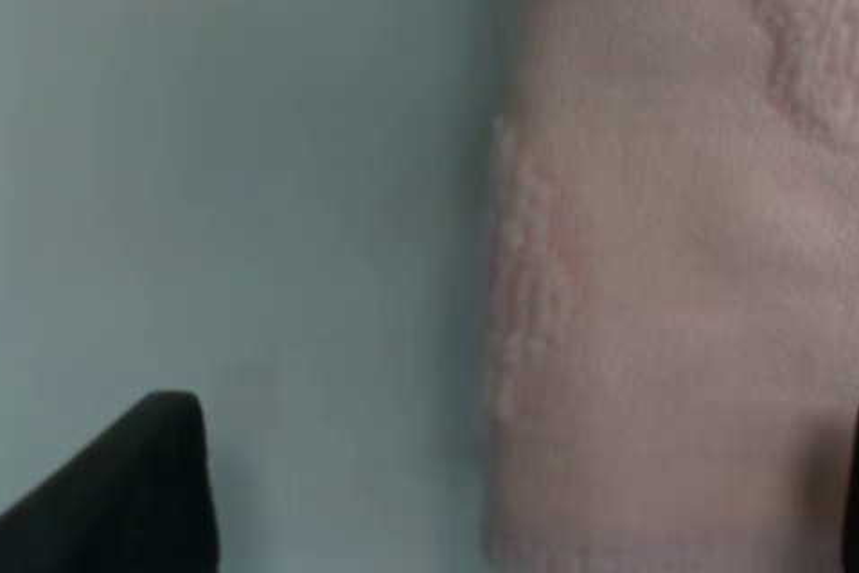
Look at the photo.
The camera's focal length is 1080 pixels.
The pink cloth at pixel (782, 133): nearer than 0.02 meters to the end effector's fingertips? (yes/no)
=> No
